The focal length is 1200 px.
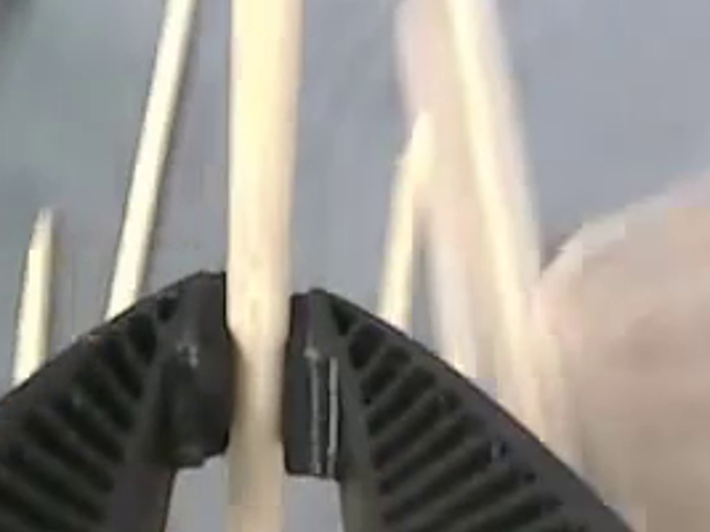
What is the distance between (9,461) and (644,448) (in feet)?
0.644

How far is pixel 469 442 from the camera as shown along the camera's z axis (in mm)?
110

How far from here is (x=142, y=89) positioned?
11.39 inches

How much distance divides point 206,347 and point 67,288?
166 mm

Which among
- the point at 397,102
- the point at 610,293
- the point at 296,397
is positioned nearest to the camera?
the point at 296,397

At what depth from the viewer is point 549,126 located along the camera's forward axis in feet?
1.011

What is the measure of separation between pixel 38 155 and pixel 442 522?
204 millimetres

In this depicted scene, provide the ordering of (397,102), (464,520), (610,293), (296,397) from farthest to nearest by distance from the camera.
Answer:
1. (397,102)
2. (610,293)
3. (296,397)
4. (464,520)

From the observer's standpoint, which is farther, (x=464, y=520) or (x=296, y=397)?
(x=296, y=397)

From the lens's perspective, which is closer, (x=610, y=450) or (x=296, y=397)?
(x=296, y=397)

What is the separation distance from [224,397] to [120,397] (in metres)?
0.015

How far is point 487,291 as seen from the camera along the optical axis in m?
0.299

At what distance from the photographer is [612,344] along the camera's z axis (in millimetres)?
272

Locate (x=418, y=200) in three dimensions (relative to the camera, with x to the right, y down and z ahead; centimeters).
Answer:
(1.6, -1.6, 29.9)

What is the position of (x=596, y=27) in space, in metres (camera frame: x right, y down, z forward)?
(0.064, -0.063, 0.314)

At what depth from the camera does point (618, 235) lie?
30.1 centimetres

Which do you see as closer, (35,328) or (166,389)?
(166,389)

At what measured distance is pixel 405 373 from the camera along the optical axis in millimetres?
120

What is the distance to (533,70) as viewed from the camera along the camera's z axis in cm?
30.9

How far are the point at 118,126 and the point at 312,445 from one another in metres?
0.178

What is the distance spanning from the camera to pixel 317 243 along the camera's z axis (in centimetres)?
29.3

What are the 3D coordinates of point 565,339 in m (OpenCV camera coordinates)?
(0.051, 0.018, 0.295)
